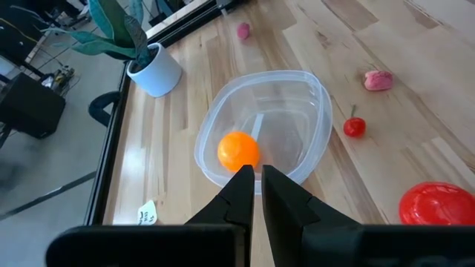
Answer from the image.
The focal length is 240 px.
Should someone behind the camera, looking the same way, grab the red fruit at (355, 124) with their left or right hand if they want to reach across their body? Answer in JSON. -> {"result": "left"}
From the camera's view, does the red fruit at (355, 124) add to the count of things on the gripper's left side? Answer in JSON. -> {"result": "no"}
